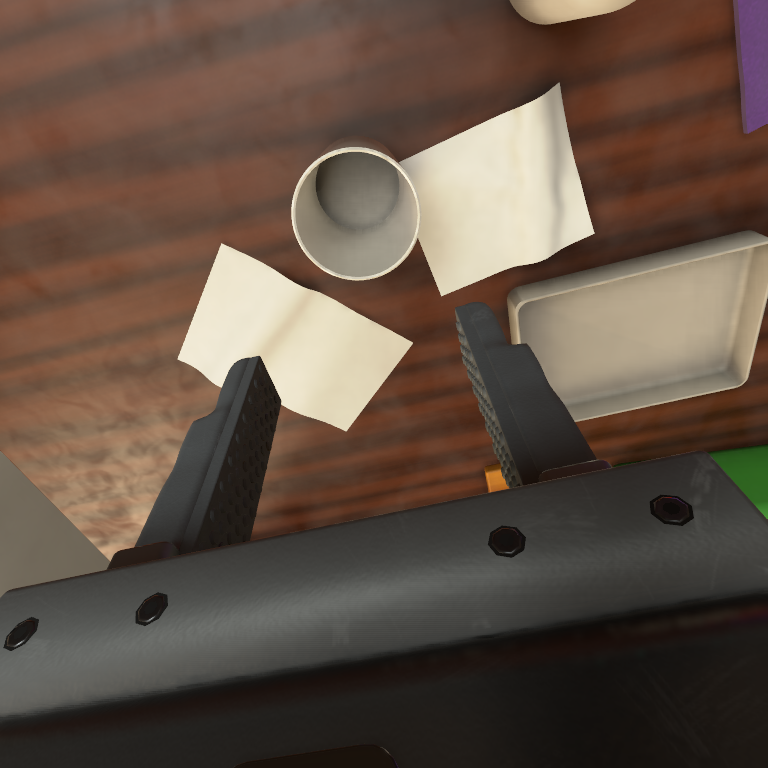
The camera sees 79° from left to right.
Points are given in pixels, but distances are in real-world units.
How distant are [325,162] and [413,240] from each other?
102mm

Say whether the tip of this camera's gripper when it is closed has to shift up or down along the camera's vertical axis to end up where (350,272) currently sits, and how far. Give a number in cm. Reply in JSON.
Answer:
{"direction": "up", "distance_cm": 6.0}

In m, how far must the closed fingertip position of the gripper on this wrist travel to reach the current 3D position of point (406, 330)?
0.26

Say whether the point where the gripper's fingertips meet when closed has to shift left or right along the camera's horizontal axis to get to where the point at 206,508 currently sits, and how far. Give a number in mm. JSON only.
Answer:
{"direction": "left", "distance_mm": 31}

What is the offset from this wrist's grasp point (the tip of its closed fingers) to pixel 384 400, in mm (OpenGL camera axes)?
(7, -25, -299)

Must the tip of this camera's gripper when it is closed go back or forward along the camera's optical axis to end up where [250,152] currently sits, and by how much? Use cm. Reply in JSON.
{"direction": "forward", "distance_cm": 17.2}

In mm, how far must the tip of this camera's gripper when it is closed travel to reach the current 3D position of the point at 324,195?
224

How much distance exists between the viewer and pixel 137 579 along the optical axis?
0.233ft

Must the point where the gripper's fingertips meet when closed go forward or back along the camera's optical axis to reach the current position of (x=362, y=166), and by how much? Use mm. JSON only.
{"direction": "forward", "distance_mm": 171}

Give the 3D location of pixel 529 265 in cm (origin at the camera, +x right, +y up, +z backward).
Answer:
(11.9, 9.7, -38.2)

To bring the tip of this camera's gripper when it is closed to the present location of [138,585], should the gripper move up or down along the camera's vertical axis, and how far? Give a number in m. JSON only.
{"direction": "down", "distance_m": 0.039}

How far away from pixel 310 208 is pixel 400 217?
0.06 m

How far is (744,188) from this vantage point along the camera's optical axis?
0.35 metres

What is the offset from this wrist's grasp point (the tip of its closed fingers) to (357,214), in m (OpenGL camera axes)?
(-0.013, 0.116, -0.190)

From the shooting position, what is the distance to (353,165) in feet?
1.07

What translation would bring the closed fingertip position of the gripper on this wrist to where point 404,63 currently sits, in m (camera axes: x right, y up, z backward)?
(0.020, 0.197, -0.146)

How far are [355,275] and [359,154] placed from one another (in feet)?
0.32

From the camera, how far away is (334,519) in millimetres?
550

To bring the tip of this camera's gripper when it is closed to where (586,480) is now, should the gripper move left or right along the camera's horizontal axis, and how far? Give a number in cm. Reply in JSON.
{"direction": "right", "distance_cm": 3.5}

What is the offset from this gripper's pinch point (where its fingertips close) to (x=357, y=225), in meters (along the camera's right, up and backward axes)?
(-0.013, 0.109, -0.194)
